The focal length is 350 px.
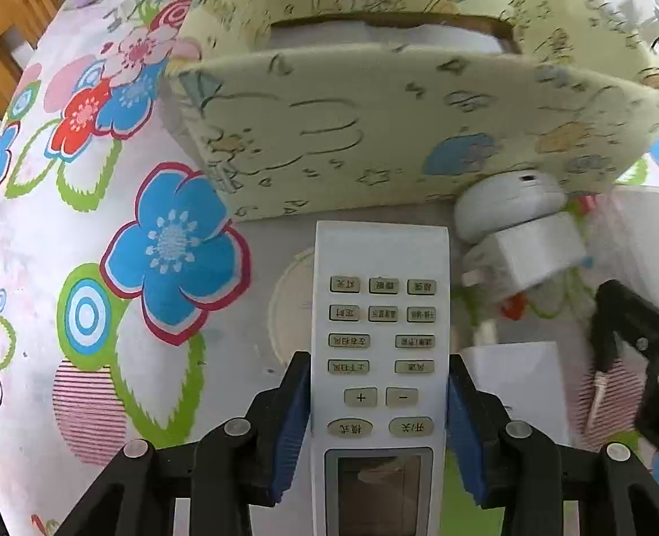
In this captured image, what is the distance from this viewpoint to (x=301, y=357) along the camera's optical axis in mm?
108

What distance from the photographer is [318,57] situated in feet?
0.243

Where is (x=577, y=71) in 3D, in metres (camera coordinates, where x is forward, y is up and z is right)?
(0.074, 0.062, 0.074)

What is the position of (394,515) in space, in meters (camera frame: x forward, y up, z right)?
(0.090, -0.079, 0.018)

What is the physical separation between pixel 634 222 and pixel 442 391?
4.34 inches

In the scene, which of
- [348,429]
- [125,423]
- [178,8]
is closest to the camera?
[348,429]

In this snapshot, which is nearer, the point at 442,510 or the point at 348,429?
the point at 348,429

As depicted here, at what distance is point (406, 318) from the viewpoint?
0.103 m

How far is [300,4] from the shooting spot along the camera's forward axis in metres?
0.174

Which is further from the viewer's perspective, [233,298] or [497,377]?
[233,298]

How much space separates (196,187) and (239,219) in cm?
3.6

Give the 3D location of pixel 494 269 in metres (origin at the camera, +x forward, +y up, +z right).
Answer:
(0.132, -0.001, 0.067)

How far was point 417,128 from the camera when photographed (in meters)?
0.103

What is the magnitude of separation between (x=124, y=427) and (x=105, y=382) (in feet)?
0.081

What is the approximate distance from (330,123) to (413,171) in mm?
45

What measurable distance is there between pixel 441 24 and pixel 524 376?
23.1 centimetres

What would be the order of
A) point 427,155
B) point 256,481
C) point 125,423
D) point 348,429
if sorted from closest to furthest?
point 256,481, point 348,429, point 427,155, point 125,423

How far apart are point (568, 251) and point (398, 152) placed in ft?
0.281

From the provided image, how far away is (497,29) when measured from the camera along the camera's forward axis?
0.628 feet

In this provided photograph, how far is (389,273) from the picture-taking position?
10.6cm

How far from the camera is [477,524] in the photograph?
0.398ft

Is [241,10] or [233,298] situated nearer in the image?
[241,10]

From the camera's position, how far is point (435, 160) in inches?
4.82
